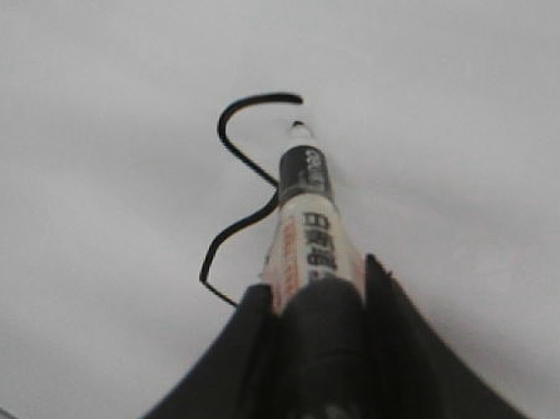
Taking depth into account, what's the distance between pixel column 539, row 100 and pixel column 112, row 243?
a) 81 millimeters
b) 126 millimeters
c) 196 millimeters
d) 306 millimeters
c
quick check: pixel column 75, row 403 or pixel column 112, row 243 closer to cam?
a) pixel column 112, row 243
b) pixel column 75, row 403
a
Where along the depth axis is pixel column 539, row 100, counting from the camera?
a) 96 millimeters
b) 163 millimeters
c) 57 millimeters
b
i need the depth for pixel column 303, row 373
a) 141 millimeters
b) 83 millimeters
b
What depth does the camera see pixel column 246, row 124 at?
a) 214 millimeters
b) 522 millimeters
c) 335 millimeters
a
Please tell me whether pixel column 55, row 149 or pixel column 464, row 66 is farther from the camera.
a) pixel column 464, row 66
b) pixel column 55, row 149
b
